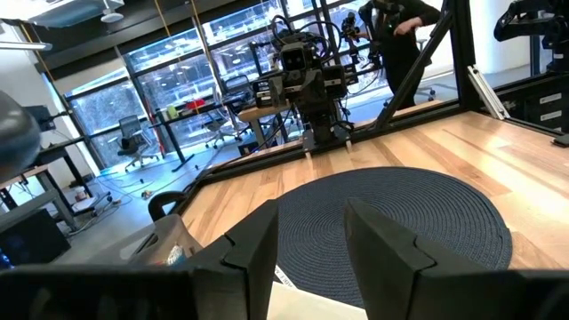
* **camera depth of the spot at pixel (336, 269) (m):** 0.3
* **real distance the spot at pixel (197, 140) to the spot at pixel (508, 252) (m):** 4.3
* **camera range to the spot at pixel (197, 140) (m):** 4.3
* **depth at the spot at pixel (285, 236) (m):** 0.4
